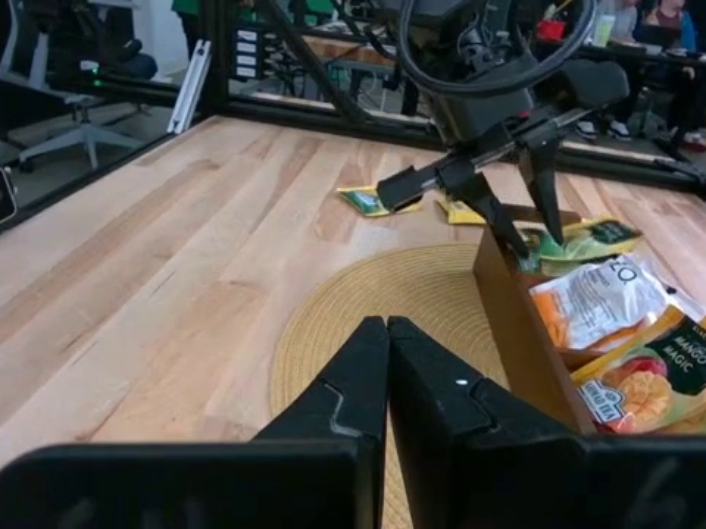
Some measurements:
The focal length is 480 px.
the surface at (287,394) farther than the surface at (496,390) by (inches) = 8.1
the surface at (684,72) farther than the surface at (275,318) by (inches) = 117.1
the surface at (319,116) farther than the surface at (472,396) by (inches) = 26.3
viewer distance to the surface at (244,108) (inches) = 29.2
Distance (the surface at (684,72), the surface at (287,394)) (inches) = 160.9
